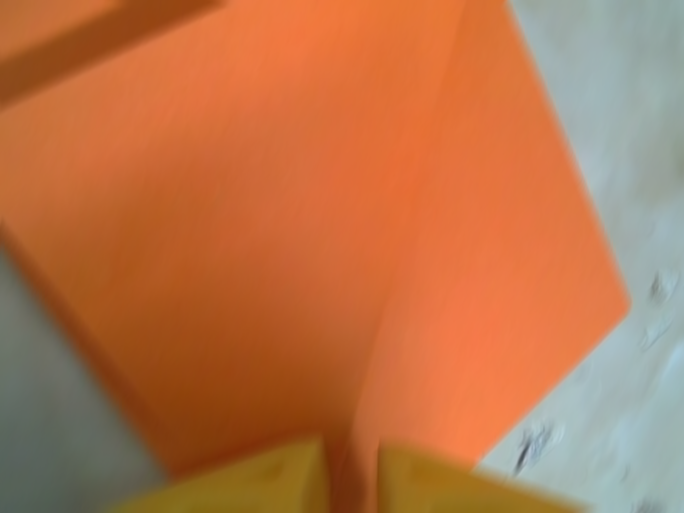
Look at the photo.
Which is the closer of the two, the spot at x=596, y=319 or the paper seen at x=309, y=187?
the paper seen at x=309, y=187
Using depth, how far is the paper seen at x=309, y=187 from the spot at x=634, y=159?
0.082 metres
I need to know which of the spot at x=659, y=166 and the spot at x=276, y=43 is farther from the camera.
the spot at x=659, y=166
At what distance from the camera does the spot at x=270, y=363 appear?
0.086 metres
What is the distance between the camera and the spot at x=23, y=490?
0.076 metres
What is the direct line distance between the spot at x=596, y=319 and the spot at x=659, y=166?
0.040 metres
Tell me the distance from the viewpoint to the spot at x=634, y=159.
0.126 metres
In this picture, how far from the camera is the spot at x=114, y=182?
0.074 metres
